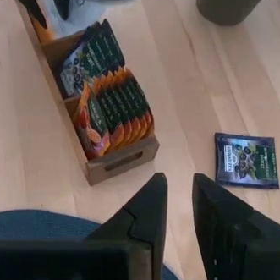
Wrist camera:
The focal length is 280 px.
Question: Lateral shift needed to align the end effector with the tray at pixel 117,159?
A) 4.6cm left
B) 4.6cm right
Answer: A

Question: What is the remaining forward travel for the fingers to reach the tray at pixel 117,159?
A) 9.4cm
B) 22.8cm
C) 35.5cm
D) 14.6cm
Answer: D

